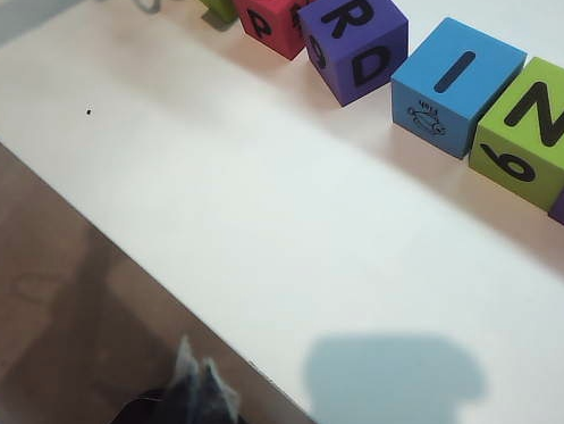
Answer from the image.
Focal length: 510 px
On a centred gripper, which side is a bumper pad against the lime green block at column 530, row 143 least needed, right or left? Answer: left
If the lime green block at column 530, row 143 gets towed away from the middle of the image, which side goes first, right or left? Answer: right
